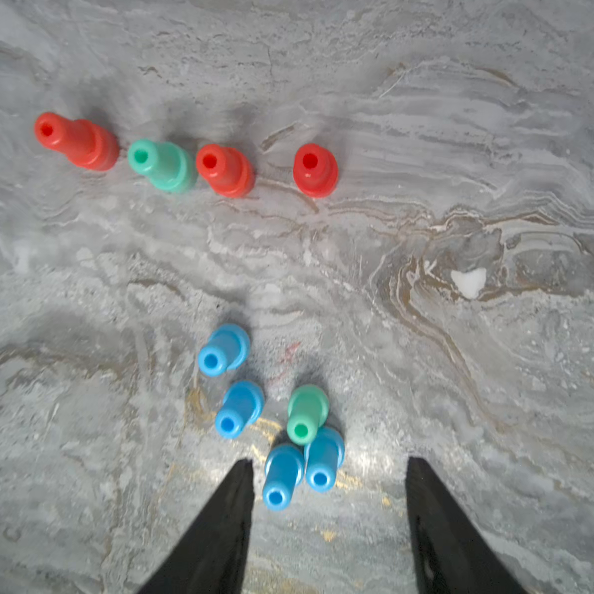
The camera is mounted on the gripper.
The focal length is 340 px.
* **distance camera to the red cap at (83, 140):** 193mm
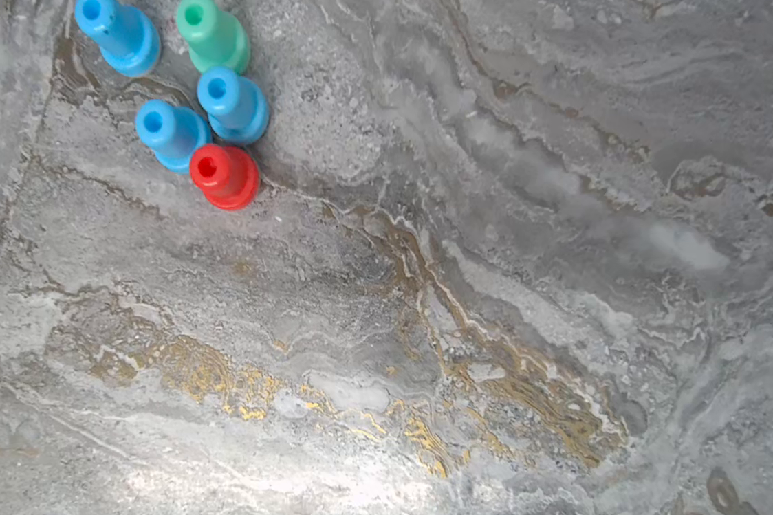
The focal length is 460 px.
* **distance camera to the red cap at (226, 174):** 184mm
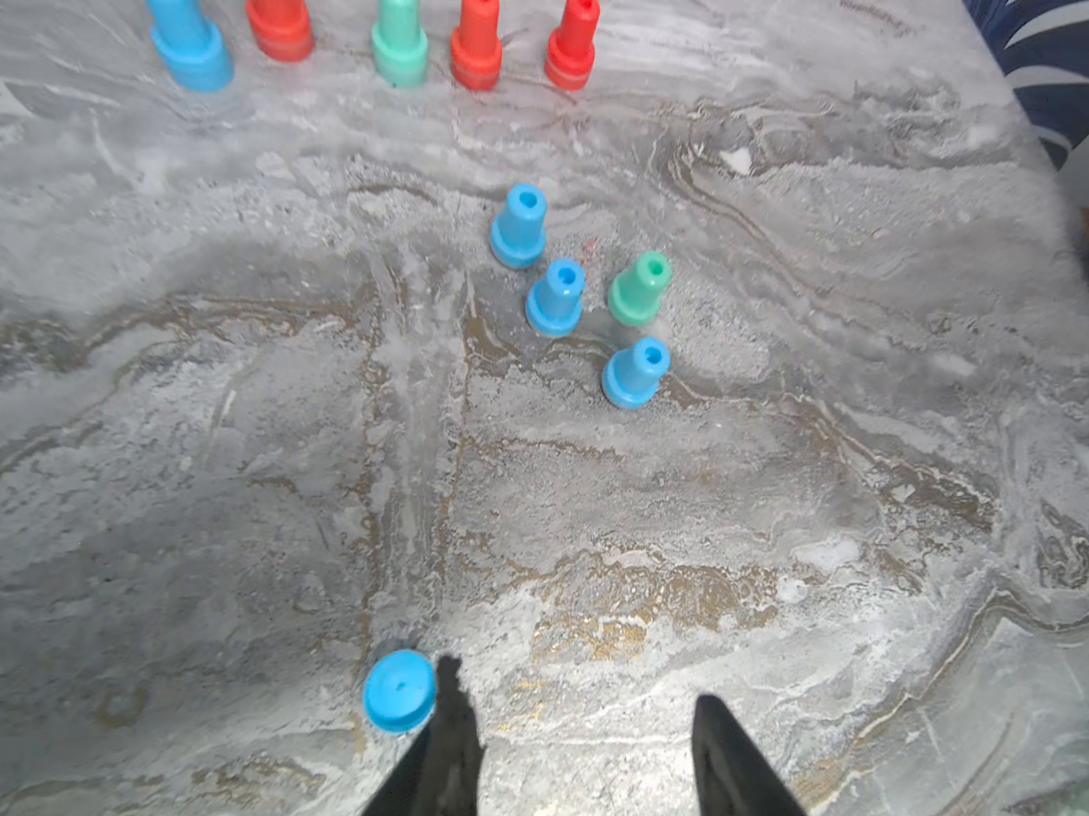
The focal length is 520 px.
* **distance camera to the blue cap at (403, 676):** 187mm
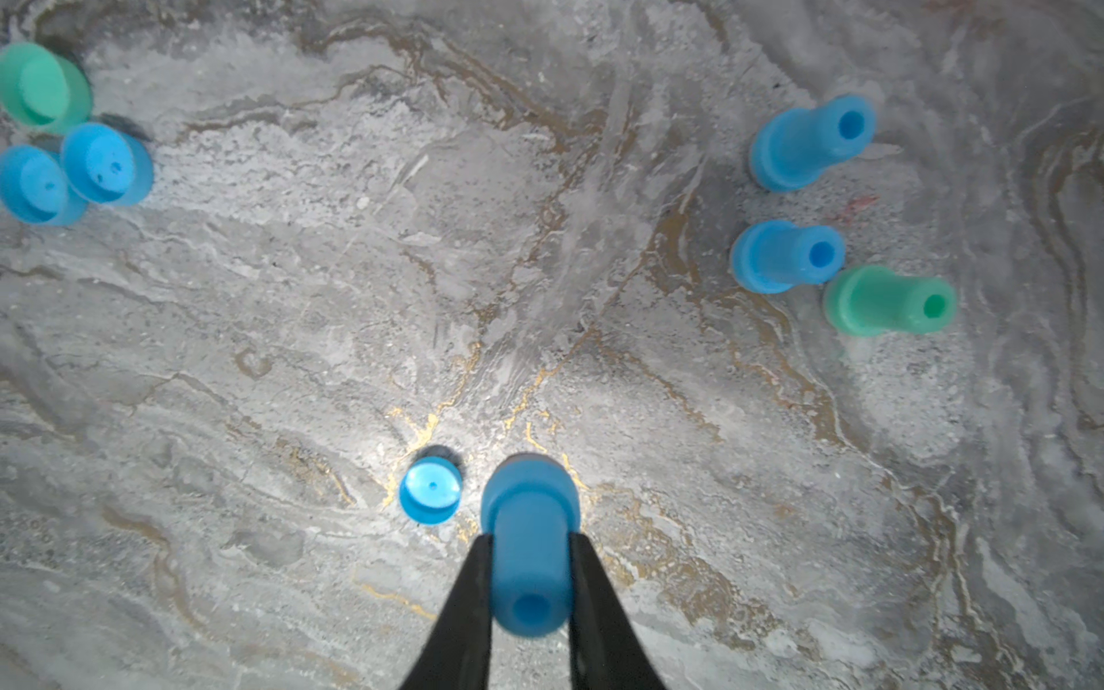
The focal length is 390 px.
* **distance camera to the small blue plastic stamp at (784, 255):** 130mm
